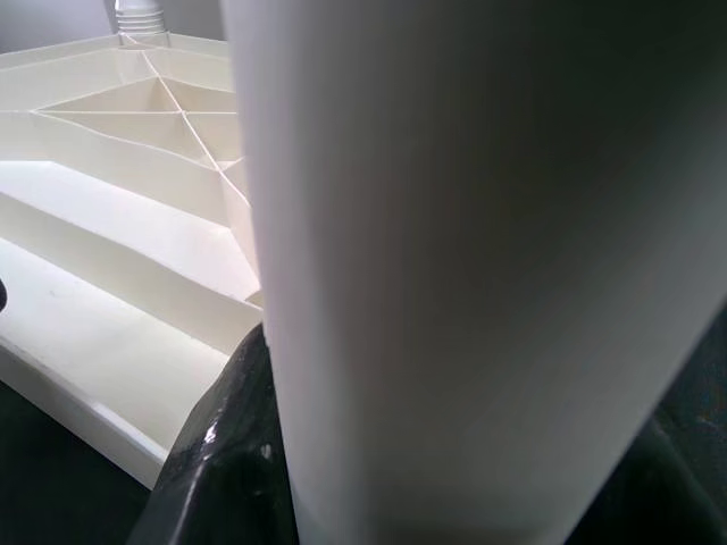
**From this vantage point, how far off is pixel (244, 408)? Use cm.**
6.1 cm, roughly.

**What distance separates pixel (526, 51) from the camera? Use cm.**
It's about 3.8 cm away.

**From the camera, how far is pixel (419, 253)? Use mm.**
Maybe 47 mm.

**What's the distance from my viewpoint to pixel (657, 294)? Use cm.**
Depth: 5.0 cm.

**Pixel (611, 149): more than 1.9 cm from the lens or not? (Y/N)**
Y

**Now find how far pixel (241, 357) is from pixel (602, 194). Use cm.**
approx 5.1 cm

